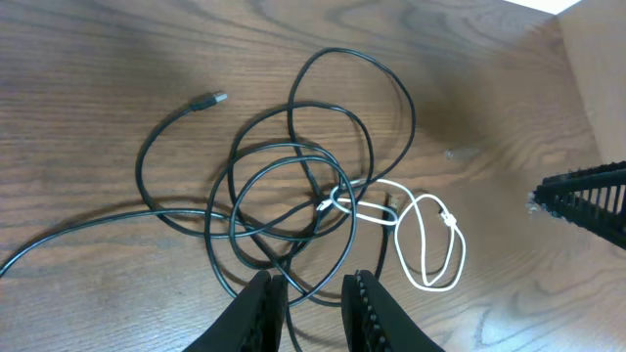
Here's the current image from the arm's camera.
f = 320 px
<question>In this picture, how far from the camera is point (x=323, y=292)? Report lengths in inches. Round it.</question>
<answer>It's roughly 13 in from the lens.</answer>
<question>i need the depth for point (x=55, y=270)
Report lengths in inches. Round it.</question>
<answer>9 in or so.</answer>
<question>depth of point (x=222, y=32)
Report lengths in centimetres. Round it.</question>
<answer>It's 33 cm away.</answer>
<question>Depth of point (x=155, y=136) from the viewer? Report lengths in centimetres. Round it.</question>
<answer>It's 28 cm away.</answer>
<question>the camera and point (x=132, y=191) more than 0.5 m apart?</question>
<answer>No.</answer>
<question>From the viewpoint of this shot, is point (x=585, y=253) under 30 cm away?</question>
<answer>No.</answer>
